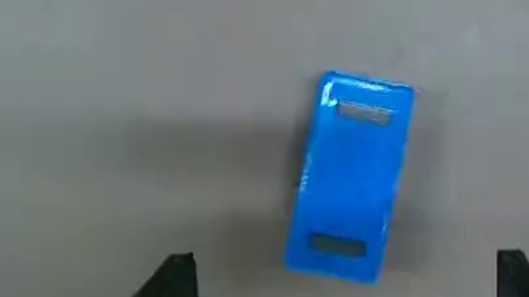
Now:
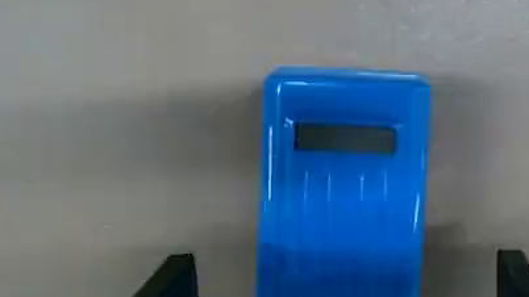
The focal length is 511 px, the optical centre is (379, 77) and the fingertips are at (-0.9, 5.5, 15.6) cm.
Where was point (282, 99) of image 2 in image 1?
[330, 87]
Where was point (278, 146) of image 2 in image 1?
[325, 118]
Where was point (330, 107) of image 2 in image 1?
[357, 96]
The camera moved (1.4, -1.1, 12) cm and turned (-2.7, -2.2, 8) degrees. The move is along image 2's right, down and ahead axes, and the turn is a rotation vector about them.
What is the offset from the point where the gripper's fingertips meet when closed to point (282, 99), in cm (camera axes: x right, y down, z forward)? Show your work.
Same point in image 1: (330, 87)
Lens distortion: small
With the camera's turn undone = (330, 87) rotated by (2.7, 2.2, -8) degrees = (350, 68)
Parallax in x = 350 - 282 = 68 px
Pixels from centre = 350 - 379 = -29 px
Depth = (focal length · move right - pixels from centre · move ahead) / parallax = (511 · 1.4 - (-29) · 12) / 68 = (715.4 - (-348)) / 68 = 1063.4 / 68 = 15.6 cm
Right of the camera = (x - centre x) · depth / focal length = (282 - 379) · 15.6 / 511 = -3.0 cm
Down from the camera = (y - centre y) · depth / focal length = (99 - 77) · 15.6 / 511 = 0.7 cm
Offset = (right, down, depth) - fingertips = (-3.0, 0.7, 15.6) - (-0.9, 5.5, 15.6) = (-2.1, -4.8, 0.0) cm
Between the fingers? no
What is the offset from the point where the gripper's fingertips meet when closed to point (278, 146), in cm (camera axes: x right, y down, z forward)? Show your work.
Same point in image 1: (325, 118)
Lens distortion: small
With the camera's turn undone = (325, 118) rotated by (2.7, 2.2, -8) degrees = (349, 100)
Parallax in x = 349 - 278 = 71 px
Pixels from centre = 349 - 379 = -30 px
Depth = (focal length · move right - pixels from centre · move ahead) / parallax = (511 · 1.4 - (-30) · 12) / 71 = (715.4 - (-360)) / 71 = 1075.4 / 71 = 15.1 cm
Right of the camera = (x - centre x) · depth / focal length = (278 - 379) · 15.1 / 511 = -3.0 cm
Down from the camera = (y - centre y) · depth / focal length = (146 - 77) · 15.1 / 511 = 2.0 cm
Offset = (right, down, depth) - fingertips = (-3.0, 2.0, 15.1) - (-0.9, 5.5, 15.6) = (-2.1, -3.5, -0.5) cm
Between the fingers? no
